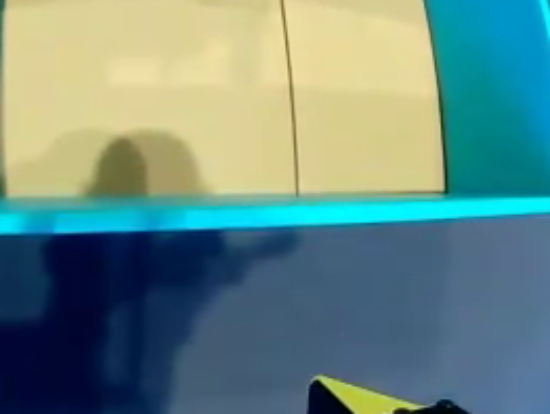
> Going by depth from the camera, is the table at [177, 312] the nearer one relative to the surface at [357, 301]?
Yes
